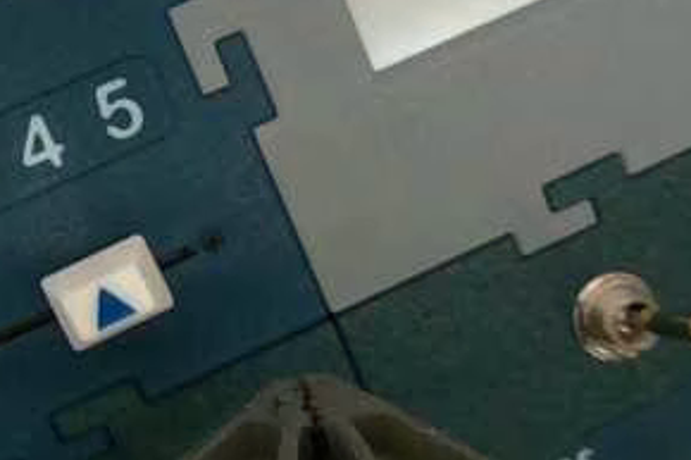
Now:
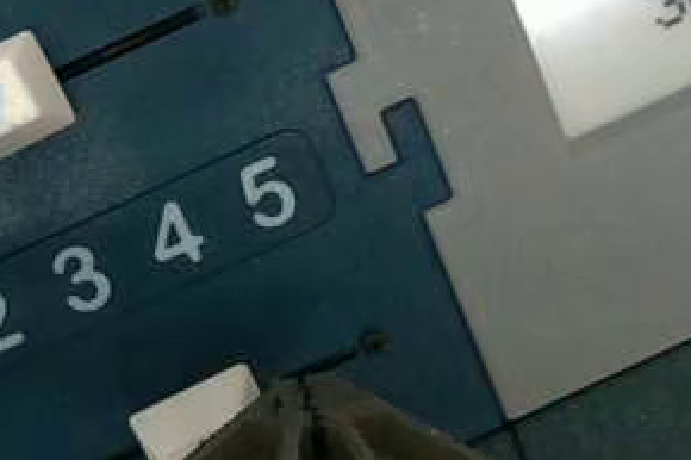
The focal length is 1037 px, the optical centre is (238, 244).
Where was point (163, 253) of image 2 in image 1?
[29, 159]
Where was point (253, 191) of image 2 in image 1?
[107, 107]
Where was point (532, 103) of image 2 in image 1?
[344, 39]
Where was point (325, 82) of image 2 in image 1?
[167, 16]
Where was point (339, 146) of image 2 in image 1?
[180, 71]
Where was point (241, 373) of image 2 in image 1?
[96, 261]
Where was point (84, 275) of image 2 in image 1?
out of view
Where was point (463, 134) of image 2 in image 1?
[285, 63]
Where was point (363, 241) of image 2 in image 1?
[202, 153]
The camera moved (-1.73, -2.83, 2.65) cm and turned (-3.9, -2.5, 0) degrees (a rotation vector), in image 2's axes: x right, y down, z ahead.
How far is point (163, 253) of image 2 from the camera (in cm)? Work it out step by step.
In image 1: (29, 159)
Lens distortion: small
Without the rotation = (29, 159) rotated by (3.9, 2.5, 0) degrees = (74, 88)
Parallax in y = 88 − 253 = -165 px
Pixels from centre = 88 − 244 = -156 px
Depth = (focal length × move down − pixels from centre × move ahead) / parallax = (1037 × (-2.83) − (-156) × 2.65) / (-165) = (-2934.71 − (-413.4)) / (-165) = -2521.31 / (-165) = 15.3 cm
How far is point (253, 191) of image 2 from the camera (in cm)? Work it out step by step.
In image 1: (107, 107)
Lens distortion: small
Without the rotation = (107, 107) rotated by (3.9, 2.5, 0) degrees = (152, 35)
Parallax in y = 35 − 191 = -156 px
Pixels from centre = 35 − 244 = -209 px
Depth = (focal length × move down − pixels from centre × move ahead) / parallax = (1037 × (-2.83) − (-209) × 2.65) / (-156) = (-2934.71 − (-553.85)) / (-156) = -2380.86 / (-156) = 15.3 cm
